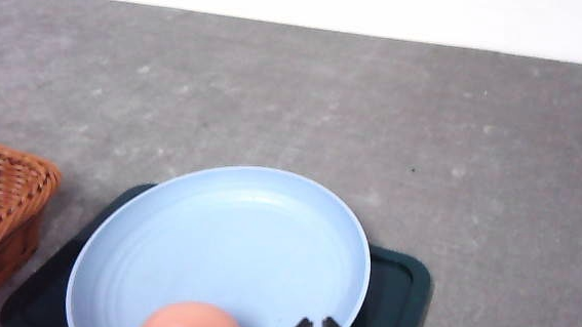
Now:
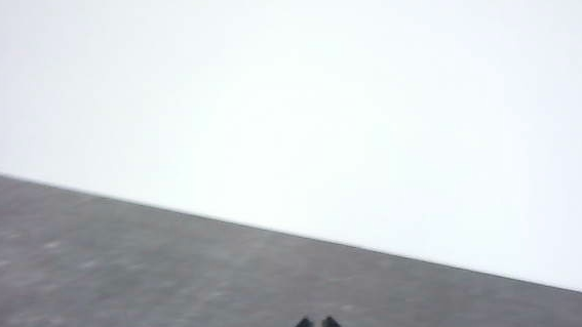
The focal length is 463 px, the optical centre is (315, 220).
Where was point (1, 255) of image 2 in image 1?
[95, 83]
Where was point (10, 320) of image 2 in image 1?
[114, 152]
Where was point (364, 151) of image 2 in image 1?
out of view
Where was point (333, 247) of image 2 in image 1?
[463, 55]
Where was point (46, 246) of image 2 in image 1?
[139, 71]
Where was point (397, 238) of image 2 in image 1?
[553, 36]
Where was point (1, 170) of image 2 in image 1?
out of view
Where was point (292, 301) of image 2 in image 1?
[416, 124]
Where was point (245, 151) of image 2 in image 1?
out of view
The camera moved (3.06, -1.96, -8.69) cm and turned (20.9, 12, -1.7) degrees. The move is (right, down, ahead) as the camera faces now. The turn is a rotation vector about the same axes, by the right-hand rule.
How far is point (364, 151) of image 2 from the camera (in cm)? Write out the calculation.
Same point in image 1: out of view, so can't triangulate
Estimated depth ≈ 68.9 cm
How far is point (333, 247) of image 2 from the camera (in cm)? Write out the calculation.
Same point in image 1: (463, 55)
Lens distortion: small
Without the rotation = (463, 55) rotated by (-20.9, -12, 1.7) degrees = (357, 237)
Disparity in x = 357 - 333 = 24 px
Pixels from centre = 357 - 315 = 42 px
Depth = (focal length · move right - pixels from centre · move ahead) / disparity = (463 · 3.06 - 42 · (-8.69)) / 24 = (1416.78 - (-364.98)) / 24 = 1781.76 / 24 = 74.2 cm
